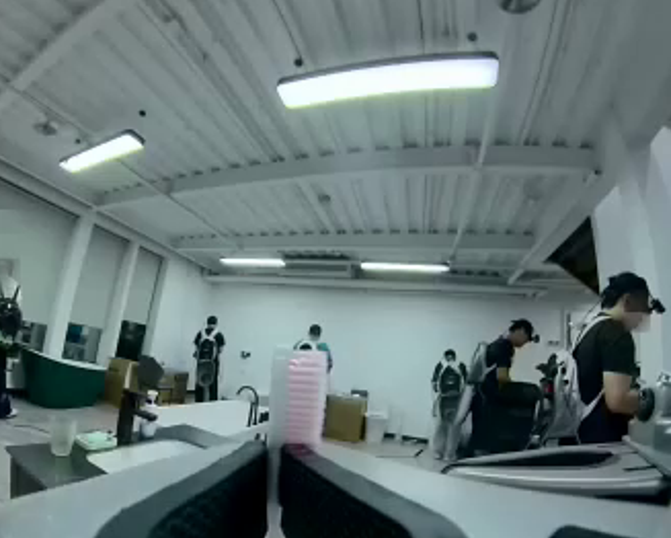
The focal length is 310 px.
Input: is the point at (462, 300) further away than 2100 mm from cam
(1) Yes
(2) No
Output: 1
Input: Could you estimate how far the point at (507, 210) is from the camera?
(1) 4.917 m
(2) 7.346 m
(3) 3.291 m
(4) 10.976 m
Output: 3
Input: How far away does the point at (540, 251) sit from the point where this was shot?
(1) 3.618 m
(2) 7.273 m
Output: 1
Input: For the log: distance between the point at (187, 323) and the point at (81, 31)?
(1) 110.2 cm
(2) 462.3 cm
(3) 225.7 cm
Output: 2
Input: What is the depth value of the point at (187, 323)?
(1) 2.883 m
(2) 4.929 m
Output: 2
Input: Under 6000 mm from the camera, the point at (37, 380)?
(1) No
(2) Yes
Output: 2
